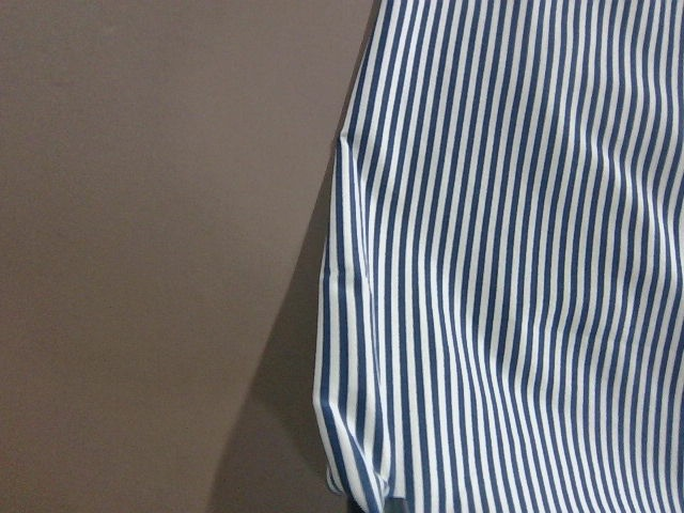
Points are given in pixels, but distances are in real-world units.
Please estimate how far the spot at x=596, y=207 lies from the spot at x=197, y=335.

20.0 cm.

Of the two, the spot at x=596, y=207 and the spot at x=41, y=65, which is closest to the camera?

The spot at x=41, y=65.

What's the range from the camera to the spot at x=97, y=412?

20.8 cm.

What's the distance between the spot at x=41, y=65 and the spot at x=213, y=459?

18.5 cm.

